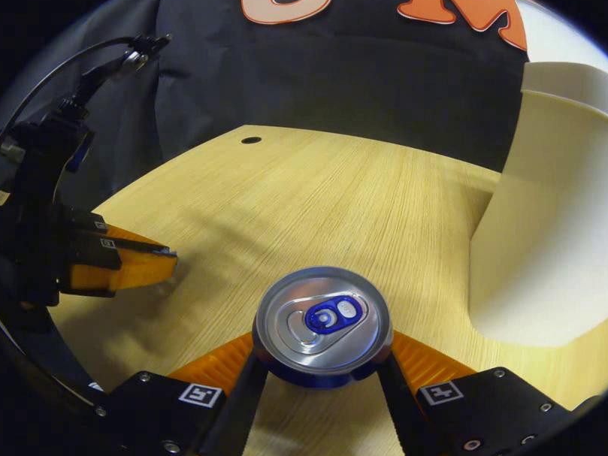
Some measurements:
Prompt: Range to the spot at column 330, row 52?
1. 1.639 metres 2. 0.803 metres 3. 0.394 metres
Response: 3

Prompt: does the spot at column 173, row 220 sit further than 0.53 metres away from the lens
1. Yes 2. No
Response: 2

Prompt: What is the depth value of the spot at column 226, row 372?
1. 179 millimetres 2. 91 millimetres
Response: 2

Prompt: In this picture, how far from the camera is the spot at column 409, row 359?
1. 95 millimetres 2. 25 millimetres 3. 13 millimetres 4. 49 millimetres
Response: 1

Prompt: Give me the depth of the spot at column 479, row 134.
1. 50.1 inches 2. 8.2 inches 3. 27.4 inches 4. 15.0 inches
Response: 4

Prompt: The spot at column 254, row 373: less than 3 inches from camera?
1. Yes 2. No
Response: 2

